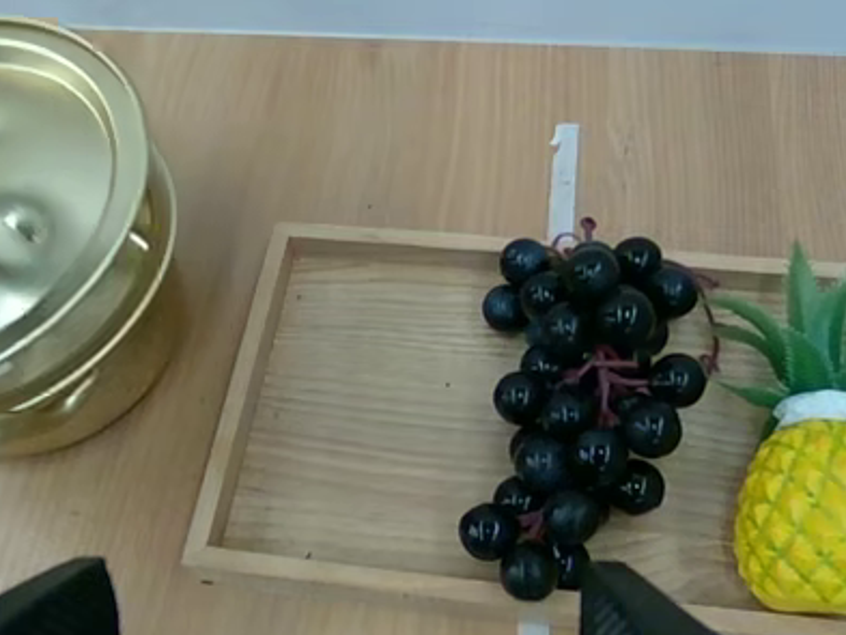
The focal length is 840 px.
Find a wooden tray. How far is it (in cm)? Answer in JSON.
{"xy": [362, 435], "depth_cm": 34.8}
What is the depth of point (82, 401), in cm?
31.6
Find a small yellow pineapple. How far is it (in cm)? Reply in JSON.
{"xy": [827, 532], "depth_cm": 26.2}
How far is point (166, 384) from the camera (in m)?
0.38
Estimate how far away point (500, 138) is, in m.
0.43
